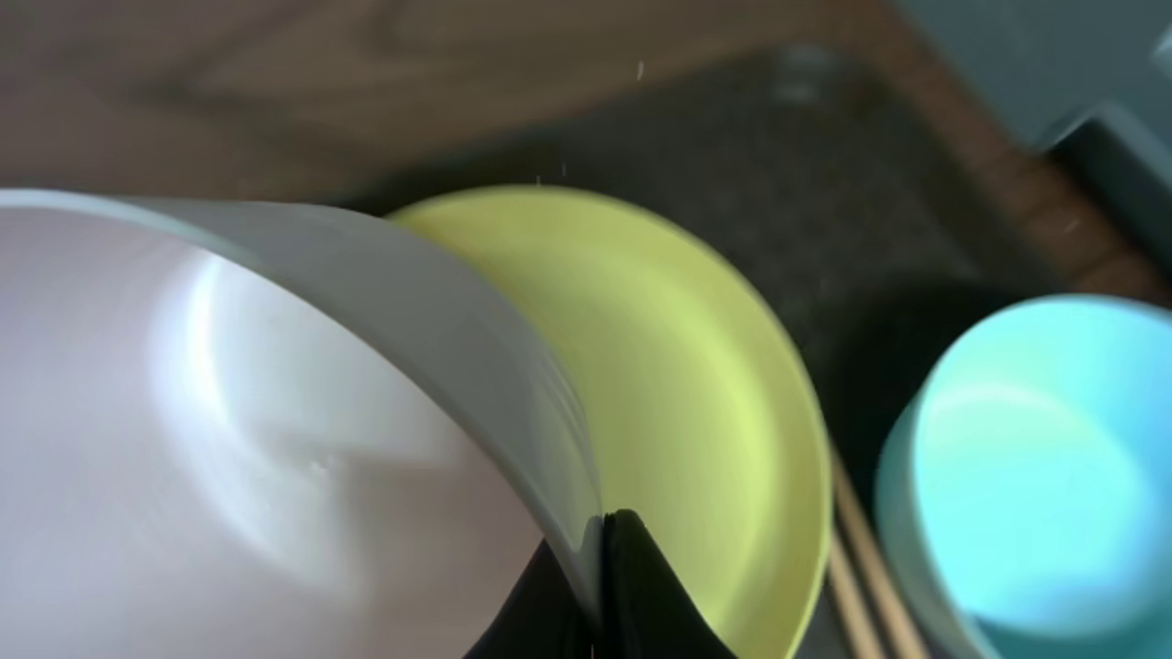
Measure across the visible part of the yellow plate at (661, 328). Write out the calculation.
Physical size ~ 15.6 cm
Opposite edges: (526, 188), (818, 589)
Size in pixels = sqrt((818 - 526)**2 + (589 - 188)**2) = 496 px
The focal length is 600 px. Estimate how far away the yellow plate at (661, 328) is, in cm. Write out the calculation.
Depth = focal length * physical size / size in pixels = 600 * 15.6 / 496 = 18.9 cm
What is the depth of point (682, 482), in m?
0.192
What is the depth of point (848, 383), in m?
0.210
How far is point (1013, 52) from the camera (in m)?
0.249
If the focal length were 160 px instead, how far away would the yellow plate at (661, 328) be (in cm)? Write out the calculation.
Depth = focal length * physical size / size in pixels = 160 * 15.6 / 496 = 5.0 cm
